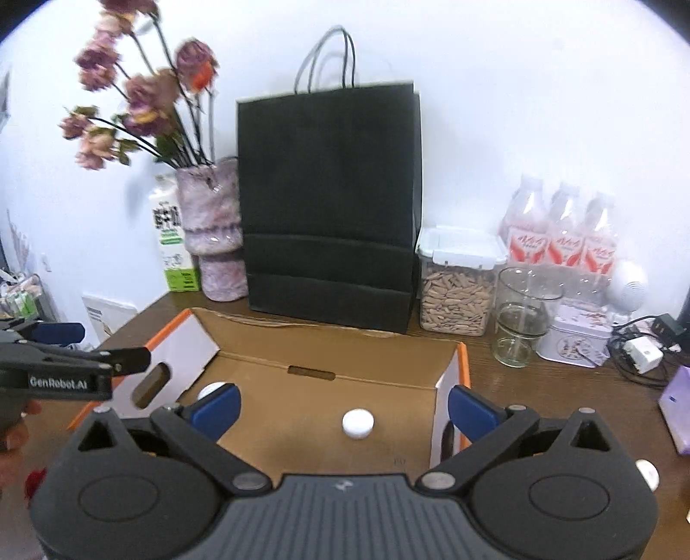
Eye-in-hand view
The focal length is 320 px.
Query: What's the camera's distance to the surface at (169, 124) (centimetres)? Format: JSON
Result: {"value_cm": 33.9}
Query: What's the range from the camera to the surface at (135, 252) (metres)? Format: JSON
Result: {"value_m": 0.736}
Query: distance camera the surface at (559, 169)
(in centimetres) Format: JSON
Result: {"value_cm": 36.3}
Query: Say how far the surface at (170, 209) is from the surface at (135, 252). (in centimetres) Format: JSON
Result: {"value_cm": 34.9}
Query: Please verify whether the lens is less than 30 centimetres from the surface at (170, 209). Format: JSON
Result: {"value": false}
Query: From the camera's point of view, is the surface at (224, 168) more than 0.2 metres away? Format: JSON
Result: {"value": true}
